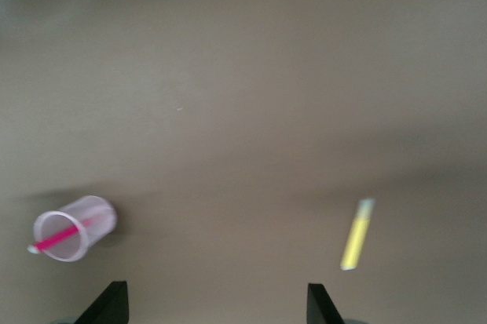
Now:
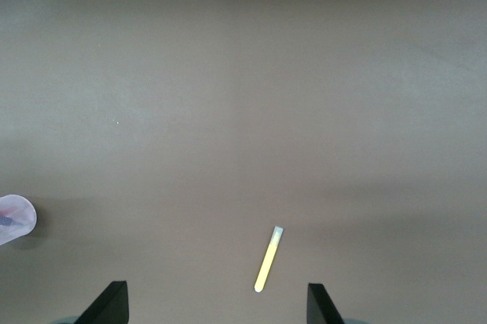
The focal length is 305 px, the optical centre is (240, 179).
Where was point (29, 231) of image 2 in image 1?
[111, 229]
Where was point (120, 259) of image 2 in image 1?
[200, 248]
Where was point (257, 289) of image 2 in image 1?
[344, 268]
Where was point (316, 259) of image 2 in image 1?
[412, 230]
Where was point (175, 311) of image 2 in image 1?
[261, 295]
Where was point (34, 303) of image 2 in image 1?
hidden
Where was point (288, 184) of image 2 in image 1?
[374, 151]
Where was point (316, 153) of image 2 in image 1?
[405, 111]
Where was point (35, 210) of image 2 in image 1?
[114, 208]
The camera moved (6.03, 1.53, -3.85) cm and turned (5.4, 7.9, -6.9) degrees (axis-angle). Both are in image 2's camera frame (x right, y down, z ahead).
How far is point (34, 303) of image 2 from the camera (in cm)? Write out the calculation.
Same point in image 1: hidden, so can't triangulate
Estimated depth ≈ 60.3 cm
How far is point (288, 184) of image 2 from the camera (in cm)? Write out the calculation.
Same point in image 1: (374, 151)
Lens distortion: small
With the camera's turn undone = (374, 151) rotated by (-5.4, -7.9, 6.9) degrees = (327, 193)
Disparity in x = 327 - 288 = 39 px
Pixels from centre = 327 - 240 = 87 px
Depth = (focal length * move right - pixels from centre * move ahead) / disparity = (305 * 6.03 - 87 * (-3.85)) / 39 = (1839.15 - (-334.95)) / 39 = 2174.1 / 39 = 55.7 cm
